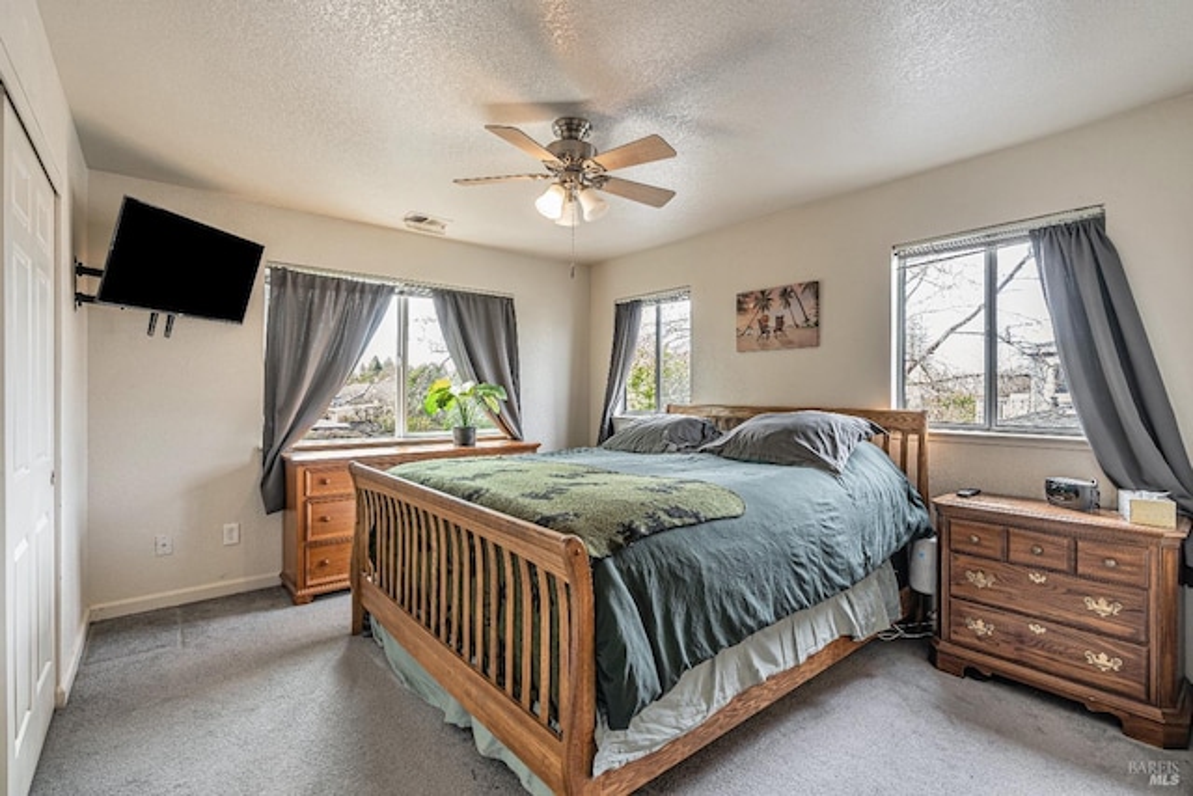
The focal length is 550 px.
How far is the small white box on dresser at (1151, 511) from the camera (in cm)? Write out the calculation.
Edge pixels: (1118, 505), (1177, 511)
Real size ~ 23.4 cm
Size in pixels = sqrt((1177 - 1118)**2 + (511 - 505)**2) = 59 px
Depth = focal length * real size / size in pixels = 550 * 23.4 / 59 = 218.1 cm
